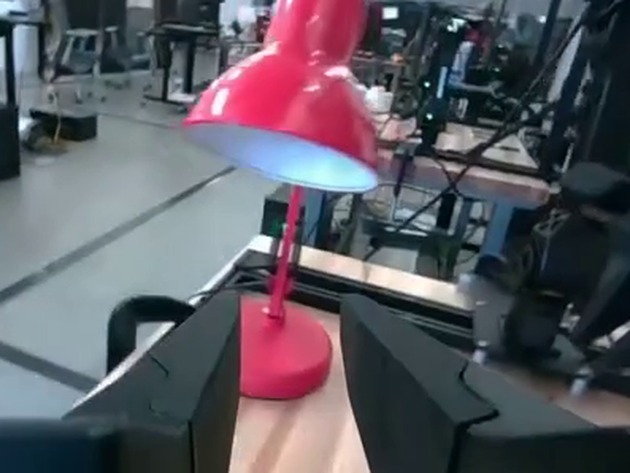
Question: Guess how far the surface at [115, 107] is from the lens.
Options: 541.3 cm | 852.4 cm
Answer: 541.3 cm

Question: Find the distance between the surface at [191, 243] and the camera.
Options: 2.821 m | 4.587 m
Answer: 2.821 m

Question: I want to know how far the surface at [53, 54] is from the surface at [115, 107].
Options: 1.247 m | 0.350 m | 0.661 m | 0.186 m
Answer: 1.247 m

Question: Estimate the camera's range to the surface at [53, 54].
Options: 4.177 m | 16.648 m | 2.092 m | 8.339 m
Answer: 4.177 m

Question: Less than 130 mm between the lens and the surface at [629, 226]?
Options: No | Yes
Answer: No

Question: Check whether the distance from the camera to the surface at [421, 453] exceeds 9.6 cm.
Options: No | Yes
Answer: No

